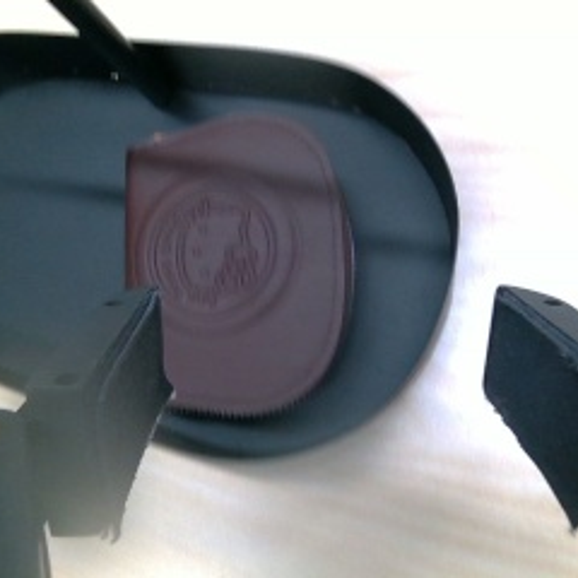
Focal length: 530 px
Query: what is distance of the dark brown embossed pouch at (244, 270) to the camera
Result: 18.3 cm.
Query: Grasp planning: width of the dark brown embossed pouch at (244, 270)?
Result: 8.4 cm.
